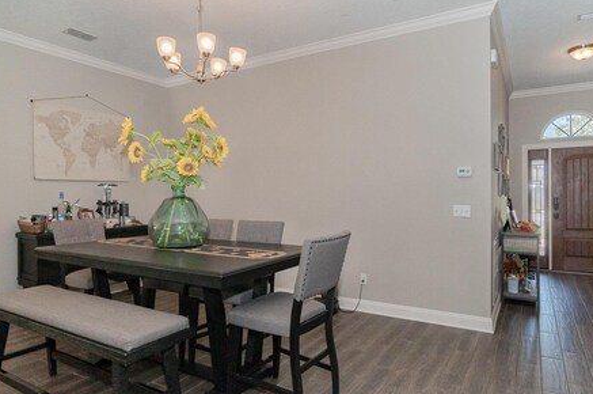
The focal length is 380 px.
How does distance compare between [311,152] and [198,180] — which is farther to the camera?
[311,152]

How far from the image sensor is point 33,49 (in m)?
4.29

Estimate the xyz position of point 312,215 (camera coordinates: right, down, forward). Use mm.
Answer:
(195, 206, 4315)

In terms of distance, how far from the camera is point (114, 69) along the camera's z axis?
16.6 feet

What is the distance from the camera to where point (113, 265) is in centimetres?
233

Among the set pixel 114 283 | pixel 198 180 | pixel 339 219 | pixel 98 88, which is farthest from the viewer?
pixel 98 88

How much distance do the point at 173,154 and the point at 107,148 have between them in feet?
9.26

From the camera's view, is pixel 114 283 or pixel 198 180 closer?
pixel 198 180

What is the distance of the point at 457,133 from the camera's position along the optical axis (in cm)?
344

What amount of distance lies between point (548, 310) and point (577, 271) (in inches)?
96.4

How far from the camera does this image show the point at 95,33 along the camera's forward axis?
407cm

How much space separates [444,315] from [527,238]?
1313mm

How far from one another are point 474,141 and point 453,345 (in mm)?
1757

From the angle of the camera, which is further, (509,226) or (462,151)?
(509,226)

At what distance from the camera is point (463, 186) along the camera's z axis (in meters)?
3.42

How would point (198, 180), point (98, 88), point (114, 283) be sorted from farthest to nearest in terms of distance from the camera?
point (98, 88) > point (114, 283) > point (198, 180)

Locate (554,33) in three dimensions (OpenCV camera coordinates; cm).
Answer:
(267, -169, 379)

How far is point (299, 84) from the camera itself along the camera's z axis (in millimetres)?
4416

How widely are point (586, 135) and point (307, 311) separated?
19.1 feet

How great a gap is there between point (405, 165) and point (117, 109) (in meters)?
3.75

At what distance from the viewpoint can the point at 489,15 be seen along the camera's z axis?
10.6ft

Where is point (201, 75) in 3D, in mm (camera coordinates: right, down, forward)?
(-763, -988, 3161)

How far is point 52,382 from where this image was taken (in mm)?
2608
